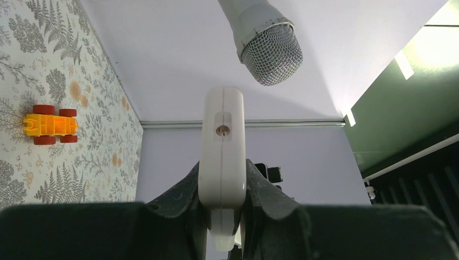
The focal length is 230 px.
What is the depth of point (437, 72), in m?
1.544
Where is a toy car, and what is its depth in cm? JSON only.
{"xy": [46, 124], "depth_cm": 35.8}
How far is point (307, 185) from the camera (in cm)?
96.8
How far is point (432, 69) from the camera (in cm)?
153.5
